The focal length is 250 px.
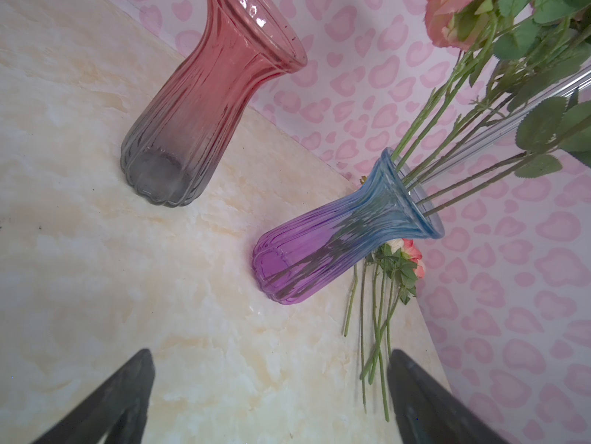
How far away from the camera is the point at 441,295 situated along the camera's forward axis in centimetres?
79.5

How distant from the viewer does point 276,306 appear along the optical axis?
0.358 meters

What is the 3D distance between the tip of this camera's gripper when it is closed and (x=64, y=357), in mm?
189

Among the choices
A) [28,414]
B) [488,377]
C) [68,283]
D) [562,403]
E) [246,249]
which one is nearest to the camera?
[28,414]

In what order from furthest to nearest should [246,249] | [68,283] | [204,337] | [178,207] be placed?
1. [246,249]
2. [178,207]
3. [204,337]
4. [68,283]

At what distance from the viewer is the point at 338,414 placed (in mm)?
353

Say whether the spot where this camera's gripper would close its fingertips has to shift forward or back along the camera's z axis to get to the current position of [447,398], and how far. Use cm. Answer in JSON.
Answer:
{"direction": "back", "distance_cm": 2.0}

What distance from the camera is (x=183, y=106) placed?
21.8 cm

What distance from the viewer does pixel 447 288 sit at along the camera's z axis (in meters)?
0.793

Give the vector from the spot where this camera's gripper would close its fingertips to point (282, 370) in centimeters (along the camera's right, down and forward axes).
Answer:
(-0.7, 12.5, 22.2)

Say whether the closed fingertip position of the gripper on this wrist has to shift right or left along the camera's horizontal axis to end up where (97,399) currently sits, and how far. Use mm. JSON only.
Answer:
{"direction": "left", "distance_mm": 44}

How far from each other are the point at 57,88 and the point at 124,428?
35.3cm

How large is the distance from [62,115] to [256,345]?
1.096 feet

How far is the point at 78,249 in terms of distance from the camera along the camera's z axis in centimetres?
20.7

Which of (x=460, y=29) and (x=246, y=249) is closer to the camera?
(x=460, y=29)

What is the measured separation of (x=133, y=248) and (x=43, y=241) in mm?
72

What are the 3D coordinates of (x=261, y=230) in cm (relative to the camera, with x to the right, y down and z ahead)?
(-6.0, 1.4, 40.8)

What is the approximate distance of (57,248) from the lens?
19.5 cm

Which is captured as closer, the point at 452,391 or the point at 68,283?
the point at 68,283

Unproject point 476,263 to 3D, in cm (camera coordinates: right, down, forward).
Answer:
(50.5, 11.1, 76.7)

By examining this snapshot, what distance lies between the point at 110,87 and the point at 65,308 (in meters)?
0.279

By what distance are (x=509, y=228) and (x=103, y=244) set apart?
919 mm

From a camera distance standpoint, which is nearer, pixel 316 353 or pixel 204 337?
pixel 204 337

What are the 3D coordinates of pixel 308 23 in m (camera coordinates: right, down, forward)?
(0.024, -0.378, 0.512)

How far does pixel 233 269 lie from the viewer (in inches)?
13.03

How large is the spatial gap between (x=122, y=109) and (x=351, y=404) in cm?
51.1

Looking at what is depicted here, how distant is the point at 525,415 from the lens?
62.0 centimetres
